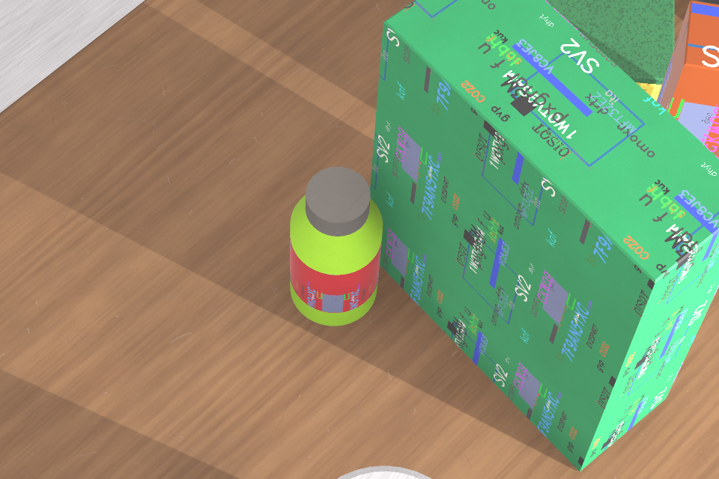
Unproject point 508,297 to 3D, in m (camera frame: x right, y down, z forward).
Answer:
(0.067, 0.026, 0.795)

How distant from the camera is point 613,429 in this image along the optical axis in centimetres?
83.2

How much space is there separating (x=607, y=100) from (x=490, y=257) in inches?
4.09

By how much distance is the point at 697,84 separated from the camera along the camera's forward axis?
76.6 centimetres

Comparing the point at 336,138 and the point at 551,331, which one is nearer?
the point at 551,331

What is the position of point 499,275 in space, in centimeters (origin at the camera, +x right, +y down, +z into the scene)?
(6.3, 1.6, 78.8)

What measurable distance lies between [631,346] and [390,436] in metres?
0.170

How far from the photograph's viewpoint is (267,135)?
93.7 centimetres

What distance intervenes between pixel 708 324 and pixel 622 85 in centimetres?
21.6

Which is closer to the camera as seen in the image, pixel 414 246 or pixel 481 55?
pixel 481 55

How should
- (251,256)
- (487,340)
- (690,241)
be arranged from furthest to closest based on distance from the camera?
(251,256)
(487,340)
(690,241)

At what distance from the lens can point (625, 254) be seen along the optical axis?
0.681 m

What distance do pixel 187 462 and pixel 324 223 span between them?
5.44 inches

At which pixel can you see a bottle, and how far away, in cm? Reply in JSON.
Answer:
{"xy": [335, 248], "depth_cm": 82.2}

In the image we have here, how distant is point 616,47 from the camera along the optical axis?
3.045ft

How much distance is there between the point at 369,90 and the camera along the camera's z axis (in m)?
0.953

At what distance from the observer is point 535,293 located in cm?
76.9

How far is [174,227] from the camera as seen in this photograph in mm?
908
